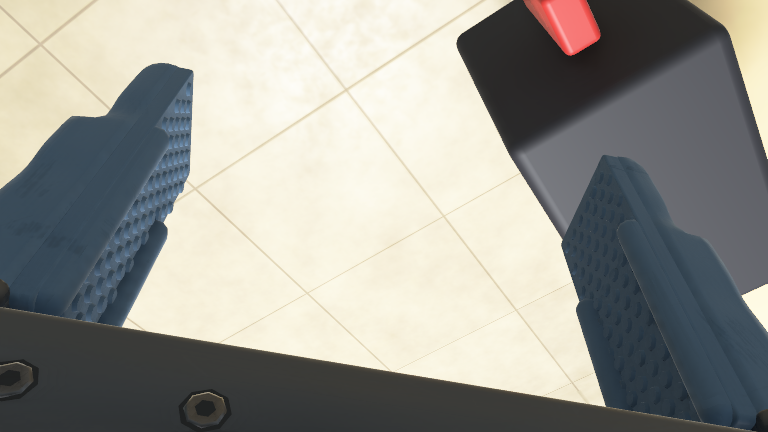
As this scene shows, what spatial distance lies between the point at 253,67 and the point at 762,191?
1.172m

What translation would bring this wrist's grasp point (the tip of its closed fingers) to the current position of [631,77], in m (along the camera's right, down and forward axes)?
(0.121, -0.056, 0.164)

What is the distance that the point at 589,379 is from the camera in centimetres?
218.0

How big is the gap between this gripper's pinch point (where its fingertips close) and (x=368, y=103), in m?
1.331

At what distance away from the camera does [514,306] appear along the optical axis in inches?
75.63

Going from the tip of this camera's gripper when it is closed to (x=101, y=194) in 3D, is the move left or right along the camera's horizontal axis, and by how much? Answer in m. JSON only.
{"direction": "left", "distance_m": 0.046}

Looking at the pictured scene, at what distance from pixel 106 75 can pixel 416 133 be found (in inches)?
27.45

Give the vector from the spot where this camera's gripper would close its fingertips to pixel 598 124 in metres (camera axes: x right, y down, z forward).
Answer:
(0.108, -0.034, 0.173)

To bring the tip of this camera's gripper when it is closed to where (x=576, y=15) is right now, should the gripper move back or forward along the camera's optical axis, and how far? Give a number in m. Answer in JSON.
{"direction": "forward", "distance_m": 0.160}

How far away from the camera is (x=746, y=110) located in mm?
331

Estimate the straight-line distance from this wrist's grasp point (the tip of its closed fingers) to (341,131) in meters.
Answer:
1.361

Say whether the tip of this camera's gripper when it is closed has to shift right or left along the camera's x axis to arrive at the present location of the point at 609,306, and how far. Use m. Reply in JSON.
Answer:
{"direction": "right", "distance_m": 0.045}

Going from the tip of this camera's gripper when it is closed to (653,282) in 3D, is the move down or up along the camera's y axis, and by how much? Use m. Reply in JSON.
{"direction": "down", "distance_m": 0.024}

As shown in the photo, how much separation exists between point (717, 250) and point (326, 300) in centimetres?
149.8

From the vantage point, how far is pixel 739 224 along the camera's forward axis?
0.379m

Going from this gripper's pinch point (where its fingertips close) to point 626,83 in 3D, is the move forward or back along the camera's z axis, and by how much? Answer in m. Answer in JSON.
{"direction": "forward", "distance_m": 0.164}

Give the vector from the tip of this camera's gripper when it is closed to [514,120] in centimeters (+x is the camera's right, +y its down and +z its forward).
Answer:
(6.9, -3.9, 19.3)

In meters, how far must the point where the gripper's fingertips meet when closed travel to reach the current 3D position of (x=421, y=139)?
1.394

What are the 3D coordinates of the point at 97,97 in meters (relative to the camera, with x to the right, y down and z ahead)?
(-0.624, -0.258, 1.384)

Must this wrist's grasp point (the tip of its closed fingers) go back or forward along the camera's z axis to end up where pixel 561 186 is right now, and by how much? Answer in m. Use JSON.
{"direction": "forward", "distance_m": 0.195}
